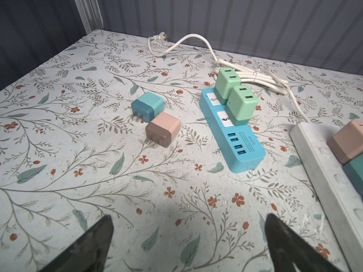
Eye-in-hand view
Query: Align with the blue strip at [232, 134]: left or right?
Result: right
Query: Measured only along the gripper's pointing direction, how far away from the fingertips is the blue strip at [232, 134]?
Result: 15.3 centimeters
